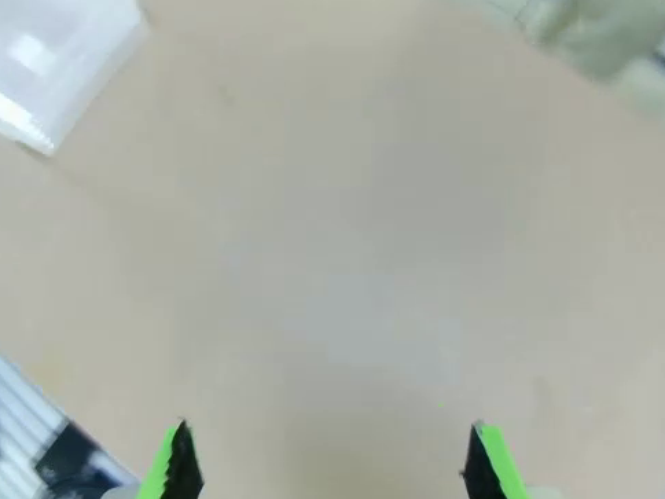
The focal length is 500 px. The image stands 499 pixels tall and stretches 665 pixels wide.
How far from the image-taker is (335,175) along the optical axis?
1.534ft

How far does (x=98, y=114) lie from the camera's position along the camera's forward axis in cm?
50.0

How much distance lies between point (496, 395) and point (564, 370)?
0.069m

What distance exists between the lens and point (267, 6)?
20.42 inches

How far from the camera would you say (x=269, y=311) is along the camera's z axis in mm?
441

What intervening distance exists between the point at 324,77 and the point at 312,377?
0.296 meters

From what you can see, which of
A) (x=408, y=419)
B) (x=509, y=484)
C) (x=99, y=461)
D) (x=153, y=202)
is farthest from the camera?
(x=99, y=461)

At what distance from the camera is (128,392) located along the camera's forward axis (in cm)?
43.1

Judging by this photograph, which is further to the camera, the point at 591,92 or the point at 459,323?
the point at 591,92

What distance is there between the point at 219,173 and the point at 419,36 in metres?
0.258

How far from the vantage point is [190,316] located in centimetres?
44.4

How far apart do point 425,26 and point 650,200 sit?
30.3cm

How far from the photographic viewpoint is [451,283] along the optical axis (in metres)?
0.438

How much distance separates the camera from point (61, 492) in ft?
1.719

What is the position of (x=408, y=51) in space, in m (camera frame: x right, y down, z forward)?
(0.080, -0.210, 0.498)

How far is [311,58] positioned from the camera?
0.499 metres

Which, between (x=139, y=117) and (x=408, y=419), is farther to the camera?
(x=139, y=117)

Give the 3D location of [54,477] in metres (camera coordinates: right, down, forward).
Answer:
(-0.366, 0.291, 0.533)

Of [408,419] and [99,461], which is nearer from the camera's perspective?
[408,419]

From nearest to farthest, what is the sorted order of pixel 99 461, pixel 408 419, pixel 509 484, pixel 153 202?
pixel 509 484, pixel 408 419, pixel 153 202, pixel 99 461

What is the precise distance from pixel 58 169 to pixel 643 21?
89.2 centimetres

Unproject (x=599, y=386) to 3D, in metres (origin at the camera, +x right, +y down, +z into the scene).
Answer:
(0.250, 0.124, 0.406)

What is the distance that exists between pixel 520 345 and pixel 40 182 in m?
0.523
